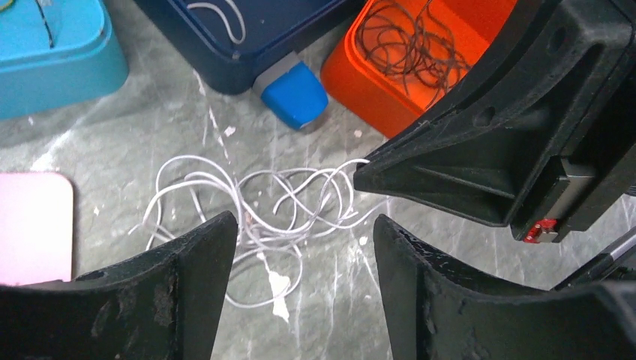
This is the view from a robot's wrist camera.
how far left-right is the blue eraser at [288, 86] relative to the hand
left 18 mm
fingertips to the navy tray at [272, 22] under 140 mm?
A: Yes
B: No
B
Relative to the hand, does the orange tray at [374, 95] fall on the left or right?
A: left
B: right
B
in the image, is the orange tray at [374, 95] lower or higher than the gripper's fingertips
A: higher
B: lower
A
